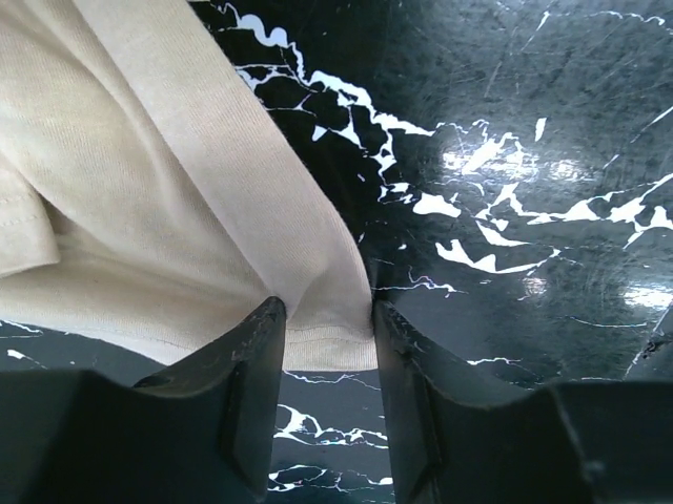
From the viewpoint of this photo, the tan cloth seen at (158, 209) is 133 mm away.
The depth at the surface at (211, 245) is 139 mm.
Ranking the surface at (20, 334) and the surface at (404, 91) by depth, the farther comes out as the surface at (20, 334).
The estimated distance from the surface at (591, 429) to the tan cloth seen at (158, 209) is 132 mm.
Checking the surface at (278, 337) against the surface at (591, 429), the one with less depth is the surface at (591, 429).
